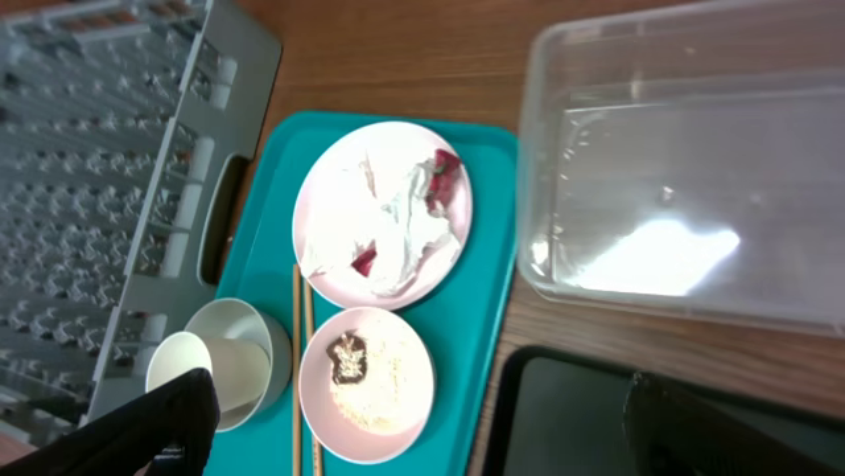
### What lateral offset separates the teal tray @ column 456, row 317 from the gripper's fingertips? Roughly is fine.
right by 3 cm

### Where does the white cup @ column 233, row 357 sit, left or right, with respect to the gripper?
left

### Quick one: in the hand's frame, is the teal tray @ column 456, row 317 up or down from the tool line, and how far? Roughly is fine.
down by 15 cm

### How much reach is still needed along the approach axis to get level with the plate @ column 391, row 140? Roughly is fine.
roughly 35 cm

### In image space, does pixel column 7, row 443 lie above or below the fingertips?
below

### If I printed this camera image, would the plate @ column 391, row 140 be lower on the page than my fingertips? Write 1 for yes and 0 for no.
0

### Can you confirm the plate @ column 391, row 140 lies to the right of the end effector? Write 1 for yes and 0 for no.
0

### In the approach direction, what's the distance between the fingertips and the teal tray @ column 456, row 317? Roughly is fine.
roughly 24 cm

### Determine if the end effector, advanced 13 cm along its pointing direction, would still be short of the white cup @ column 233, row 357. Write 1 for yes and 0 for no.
1

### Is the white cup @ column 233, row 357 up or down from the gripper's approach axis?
down

